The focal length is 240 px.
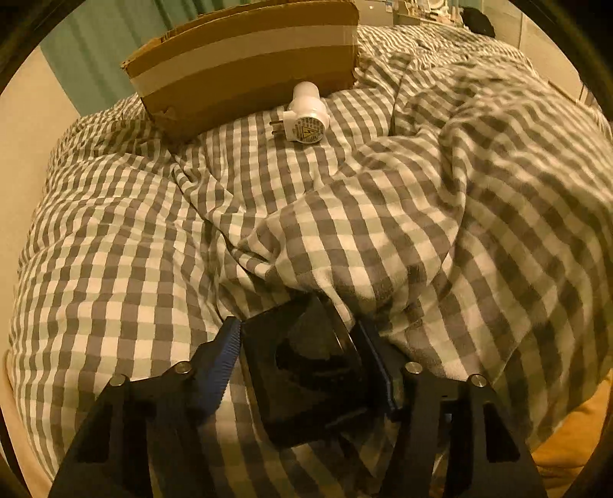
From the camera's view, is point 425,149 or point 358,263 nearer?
point 358,263

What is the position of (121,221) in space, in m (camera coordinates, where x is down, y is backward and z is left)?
(-0.031, -0.143, 0.135)

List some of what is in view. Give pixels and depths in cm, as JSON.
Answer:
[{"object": "open cardboard box", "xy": [245, 65], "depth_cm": 18.9}, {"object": "checked duvet", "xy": [422, 215], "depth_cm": 12.0}]

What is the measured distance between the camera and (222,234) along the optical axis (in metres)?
0.17

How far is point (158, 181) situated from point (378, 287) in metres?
0.23

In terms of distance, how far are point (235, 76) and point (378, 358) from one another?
0.29 m

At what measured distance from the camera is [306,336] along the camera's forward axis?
102mm

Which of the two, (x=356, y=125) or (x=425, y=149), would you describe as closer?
(x=425, y=149)

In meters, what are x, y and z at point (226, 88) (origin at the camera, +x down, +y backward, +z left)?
(-0.200, -0.208, 0.081)

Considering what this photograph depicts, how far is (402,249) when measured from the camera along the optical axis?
0.345 ft

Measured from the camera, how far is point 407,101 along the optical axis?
20.0 centimetres

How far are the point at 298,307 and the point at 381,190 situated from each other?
0.289 ft

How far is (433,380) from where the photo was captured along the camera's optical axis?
0.209ft

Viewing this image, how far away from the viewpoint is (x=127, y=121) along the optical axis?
229mm

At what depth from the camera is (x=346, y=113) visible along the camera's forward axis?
0.22 metres

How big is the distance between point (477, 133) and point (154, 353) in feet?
0.77

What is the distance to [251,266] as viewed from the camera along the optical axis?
0.462 ft

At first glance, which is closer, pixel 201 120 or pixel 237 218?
pixel 237 218
